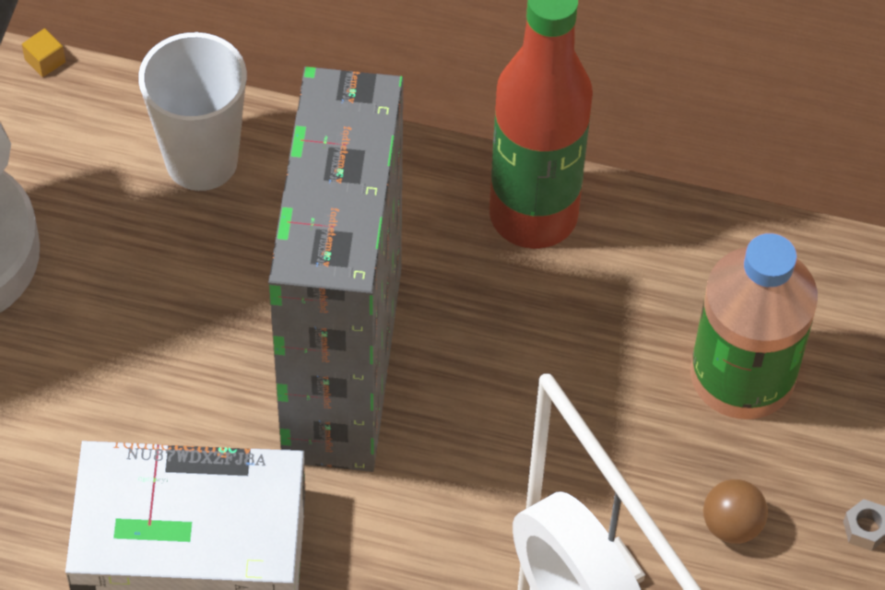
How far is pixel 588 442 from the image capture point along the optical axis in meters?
1.326

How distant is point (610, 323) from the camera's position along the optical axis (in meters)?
1.717

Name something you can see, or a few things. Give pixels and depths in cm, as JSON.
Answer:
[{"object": "cup", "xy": [195, 90], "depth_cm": 175.1}, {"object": "cube", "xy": [43, 53], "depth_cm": 179.5}]

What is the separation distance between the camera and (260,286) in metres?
1.726

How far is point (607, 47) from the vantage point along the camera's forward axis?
2.032m

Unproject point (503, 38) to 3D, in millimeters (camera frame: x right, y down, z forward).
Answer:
(48, -201, 2056)

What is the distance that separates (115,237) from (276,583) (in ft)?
0.990

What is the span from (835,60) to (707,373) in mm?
408

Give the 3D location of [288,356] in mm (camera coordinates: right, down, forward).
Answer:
(-90, 36, 1541)

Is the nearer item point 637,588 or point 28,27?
point 637,588

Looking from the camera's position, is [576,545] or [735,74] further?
[735,74]

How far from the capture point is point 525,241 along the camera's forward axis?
5.704 ft

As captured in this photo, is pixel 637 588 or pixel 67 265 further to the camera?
pixel 67 265

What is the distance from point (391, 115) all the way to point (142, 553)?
300mm

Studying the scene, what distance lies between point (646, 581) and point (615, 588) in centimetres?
26.5

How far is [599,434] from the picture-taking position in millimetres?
1674

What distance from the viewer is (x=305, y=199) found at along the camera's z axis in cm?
150.0

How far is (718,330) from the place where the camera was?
1.612 metres
